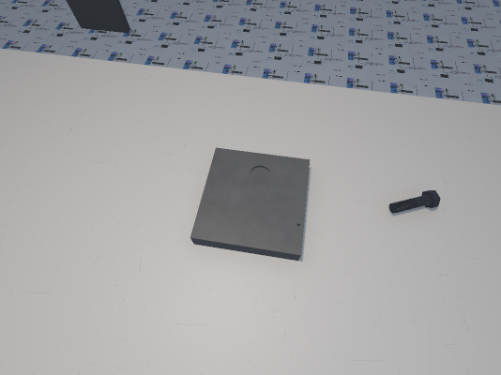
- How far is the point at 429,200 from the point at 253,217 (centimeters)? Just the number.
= 33.0
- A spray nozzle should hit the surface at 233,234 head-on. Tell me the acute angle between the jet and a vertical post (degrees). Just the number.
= 0
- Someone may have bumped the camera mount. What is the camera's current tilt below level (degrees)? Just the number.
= 60
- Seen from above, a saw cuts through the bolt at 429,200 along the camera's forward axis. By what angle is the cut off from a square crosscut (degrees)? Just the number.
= 14
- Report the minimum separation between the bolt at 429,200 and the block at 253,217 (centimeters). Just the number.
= 15.8
